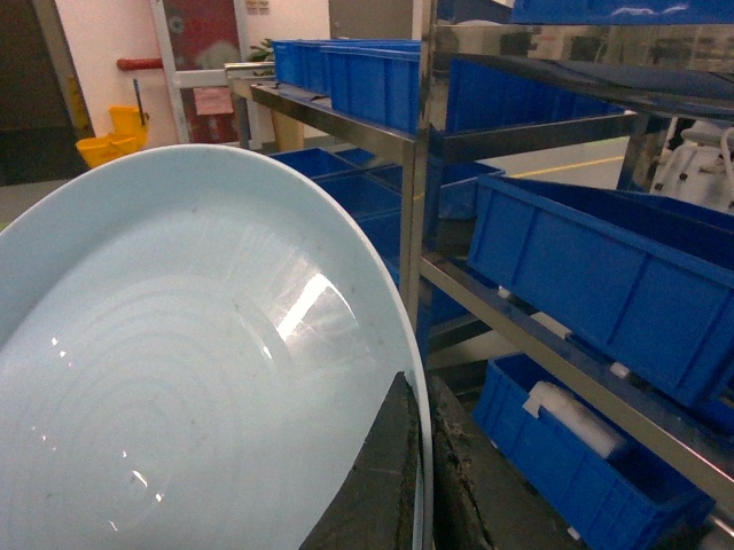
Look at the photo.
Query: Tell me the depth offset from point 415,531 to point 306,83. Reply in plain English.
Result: 66.2 inches.
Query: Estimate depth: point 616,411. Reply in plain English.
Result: 23.3 inches or so.
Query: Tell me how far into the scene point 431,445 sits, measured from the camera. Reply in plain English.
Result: 3.3 inches, roughly.
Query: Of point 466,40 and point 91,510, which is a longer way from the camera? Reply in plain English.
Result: Point 466,40.
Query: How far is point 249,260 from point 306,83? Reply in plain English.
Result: About 71.6 inches.
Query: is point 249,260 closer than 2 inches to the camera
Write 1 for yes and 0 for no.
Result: 0
